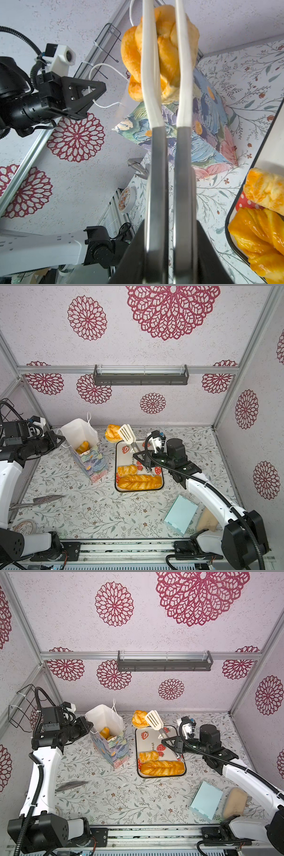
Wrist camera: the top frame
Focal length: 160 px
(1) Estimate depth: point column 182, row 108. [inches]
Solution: 3.1
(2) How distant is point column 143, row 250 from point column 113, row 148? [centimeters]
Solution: 70.4
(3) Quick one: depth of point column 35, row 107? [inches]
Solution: 13.5
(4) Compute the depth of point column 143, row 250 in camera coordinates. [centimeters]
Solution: 7.2
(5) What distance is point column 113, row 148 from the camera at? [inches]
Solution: 30.1
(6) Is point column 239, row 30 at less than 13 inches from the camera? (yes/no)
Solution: no
